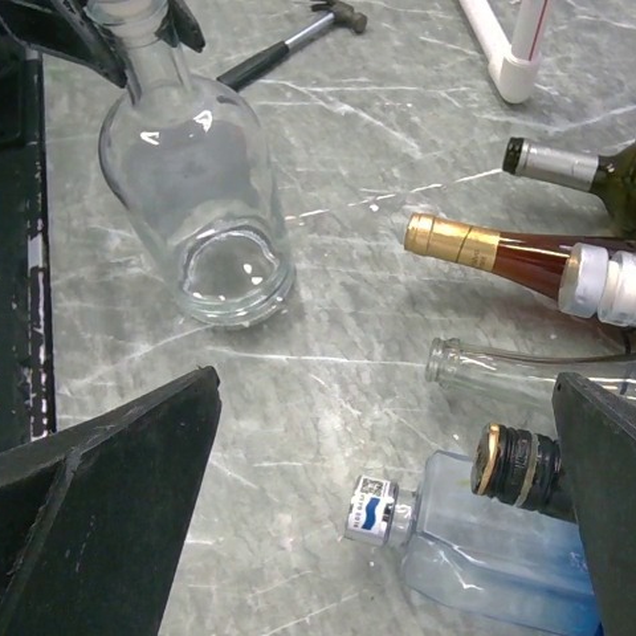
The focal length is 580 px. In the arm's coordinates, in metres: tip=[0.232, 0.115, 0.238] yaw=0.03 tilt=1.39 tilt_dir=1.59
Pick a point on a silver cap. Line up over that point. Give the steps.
Silver cap: at (376, 490)
Going straight down, the gripper lands at: (379, 511)
Error right in the image ≈ -0.002 m
Error up in the image ≈ 0.010 m
Image right, in the arm's axes = (cos(yaw), sin(yaw)) = (cos(0.03), sin(0.03)) = (1.000, 0.030)
Image up, in the arm's axes = (-sin(yaw), cos(yaw)) = (-0.030, 1.000)
Move = error right × image right + error up × image up = -0.002 × (1.000, 0.030) + 0.010 × (-0.030, 1.000) = (-0.002, 0.010) m
New position = tip + move = (0.232, 0.115) + (-0.002, 0.010) = (0.230, 0.125) m
Length of the move = √((-0.002)² + 0.010²) = 0.010 m
Lined up before the move (within 0.02 m)? 0.010 < 0.02, so yes
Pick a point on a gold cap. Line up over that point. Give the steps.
Gold cap: at (443, 239)
Going straight down, the gripper lands at: (379, 511)
Error right in the image ≈ 0.039 m
Error up in the image ≈ 0.180 m
Image right, in the arm's axes = (cos(yaw), sin(yaw)) = (cos(0.03), sin(0.03)) = (1.000, 0.030)
Image up, in the arm's axes = (-sin(yaw), cos(yaw)) = (-0.030, 1.000)
Move = error right × image right + error up × image up = 0.039 × (1.000, 0.030) + 0.180 × (-0.030, 1.000) = (0.034, 0.181) m
New position = tip + move = (0.232, 0.115) + (0.034, 0.181) = (0.266, 0.296) m
Length of the move = √(0.034² + 0.181²) = 0.184 m
Lined up before the move (within 0.02 m)? 0.184 ≥ 0.02, so no
